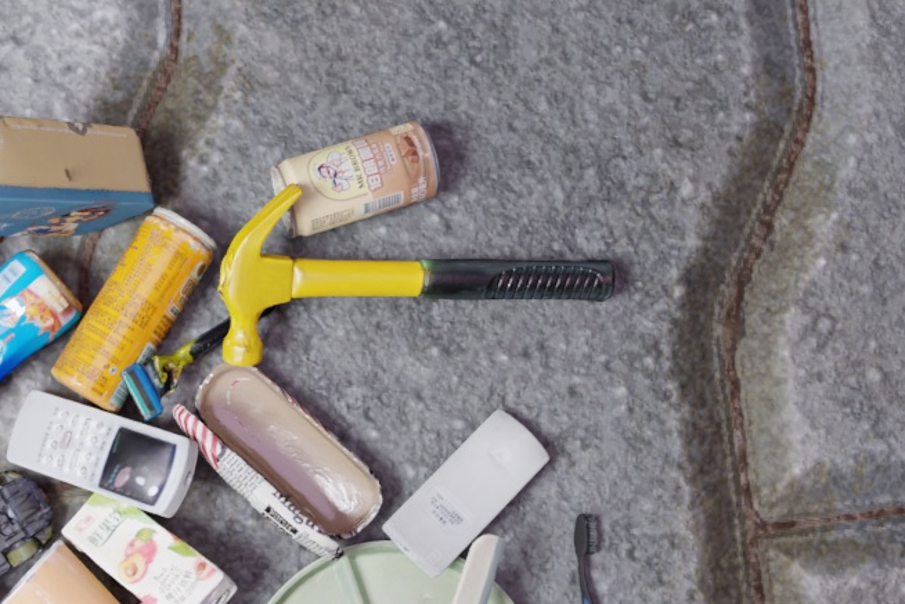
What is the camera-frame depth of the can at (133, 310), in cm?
92.9
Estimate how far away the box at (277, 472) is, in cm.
91.9
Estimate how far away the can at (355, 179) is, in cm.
94.3
